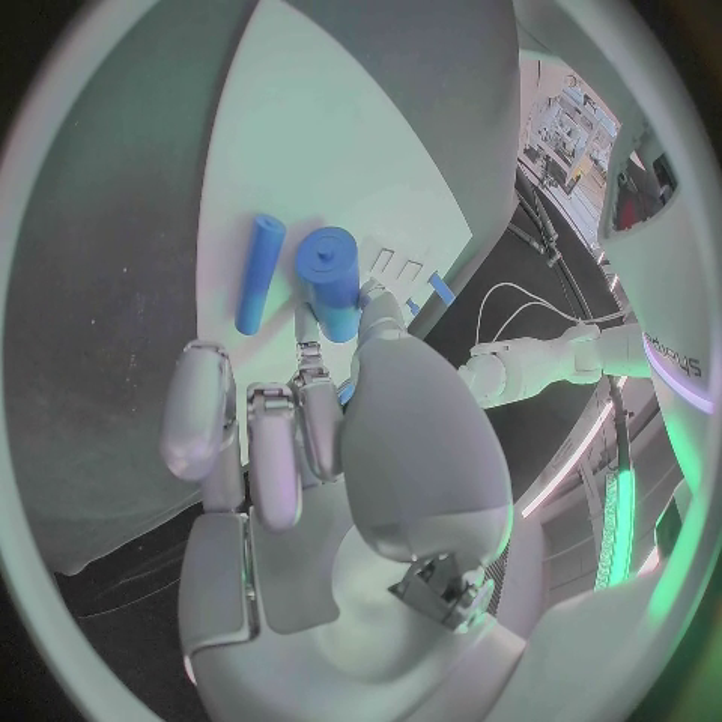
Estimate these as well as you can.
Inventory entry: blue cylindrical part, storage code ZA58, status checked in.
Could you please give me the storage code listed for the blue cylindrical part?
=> ZA58
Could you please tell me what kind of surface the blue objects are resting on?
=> A pale, smooth tabletop
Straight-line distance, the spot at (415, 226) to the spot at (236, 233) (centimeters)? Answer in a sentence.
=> The spot at (415, 226) and the spot at (236, 233) sit about 15.4 centimeters from each other.
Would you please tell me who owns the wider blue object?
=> I can't tell from the photo.
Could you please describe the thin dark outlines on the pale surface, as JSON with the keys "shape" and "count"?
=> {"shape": "roughly rectangular", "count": 2}
